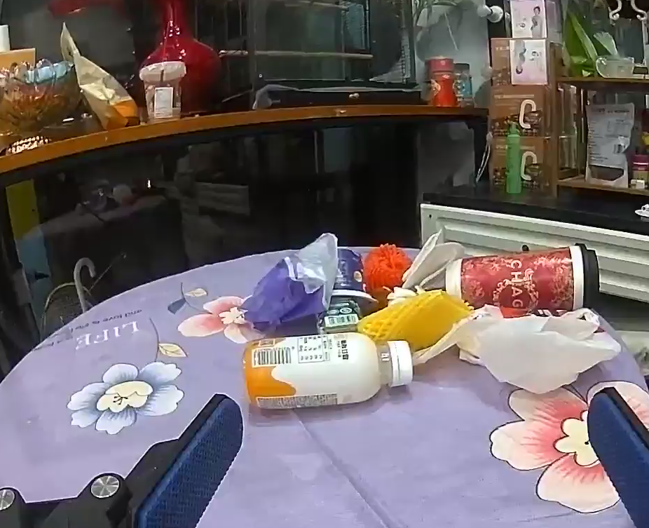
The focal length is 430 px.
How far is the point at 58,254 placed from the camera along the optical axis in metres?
1.384

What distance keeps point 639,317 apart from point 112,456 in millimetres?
1056

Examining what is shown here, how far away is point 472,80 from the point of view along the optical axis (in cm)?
128.0

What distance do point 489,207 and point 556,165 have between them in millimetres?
219

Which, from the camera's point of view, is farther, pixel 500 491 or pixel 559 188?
pixel 559 188

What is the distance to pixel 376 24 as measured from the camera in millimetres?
1484

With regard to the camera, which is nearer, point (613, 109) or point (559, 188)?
point (613, 109)

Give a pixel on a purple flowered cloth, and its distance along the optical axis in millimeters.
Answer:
[342, 505], 252 millimeters

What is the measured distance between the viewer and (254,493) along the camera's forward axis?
0.270m

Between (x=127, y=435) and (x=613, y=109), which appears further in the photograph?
(x=613, y=109)

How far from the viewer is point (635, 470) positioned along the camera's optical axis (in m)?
0.068

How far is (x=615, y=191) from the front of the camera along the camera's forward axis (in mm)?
875

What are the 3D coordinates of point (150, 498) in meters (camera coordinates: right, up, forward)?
(-0.038, -0.046, 0.073)

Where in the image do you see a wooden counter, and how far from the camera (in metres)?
[190,130], 0.780 metres

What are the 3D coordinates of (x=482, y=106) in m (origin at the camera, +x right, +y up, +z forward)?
(0.511, 0.535, 1.306)

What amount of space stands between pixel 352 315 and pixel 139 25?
1432 mm

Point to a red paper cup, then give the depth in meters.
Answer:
(518, 282), 0.446 meters

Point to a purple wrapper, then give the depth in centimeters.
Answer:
(287, 285), 43.0 centimeters

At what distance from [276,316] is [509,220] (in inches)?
28.87

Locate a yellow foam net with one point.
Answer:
(413, 319)

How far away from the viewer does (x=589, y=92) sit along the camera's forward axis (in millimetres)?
961

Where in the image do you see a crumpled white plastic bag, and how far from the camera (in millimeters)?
[537,350], 289 millimeters

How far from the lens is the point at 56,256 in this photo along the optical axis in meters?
1.376
